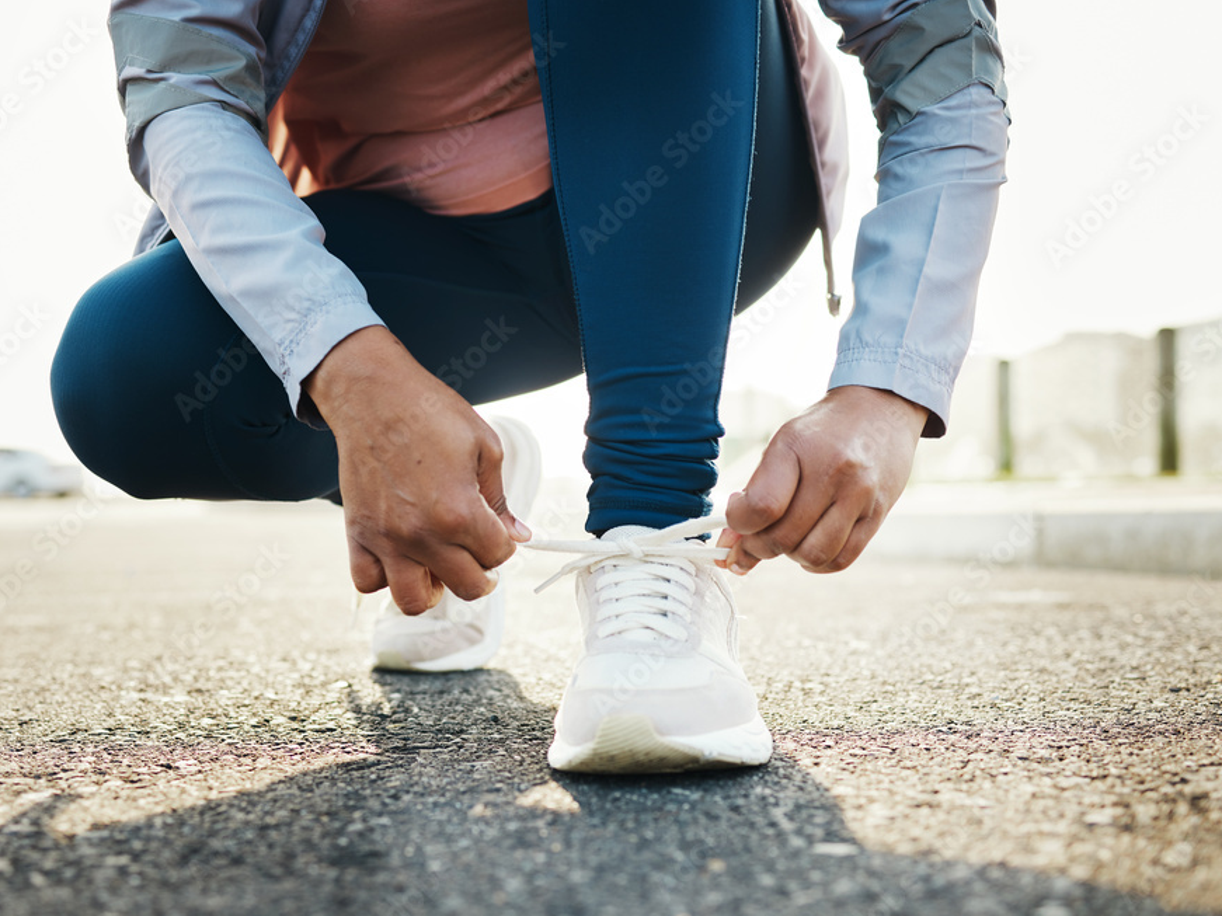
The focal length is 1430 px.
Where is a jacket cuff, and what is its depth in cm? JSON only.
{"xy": [900, 380], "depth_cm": 73.9}
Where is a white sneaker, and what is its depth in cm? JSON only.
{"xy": [657, 659], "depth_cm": 71.8}
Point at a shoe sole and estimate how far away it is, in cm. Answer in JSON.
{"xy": [661, 751], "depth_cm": 68.7}
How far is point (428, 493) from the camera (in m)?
0.667
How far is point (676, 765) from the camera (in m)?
0.697
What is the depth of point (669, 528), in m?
0.724
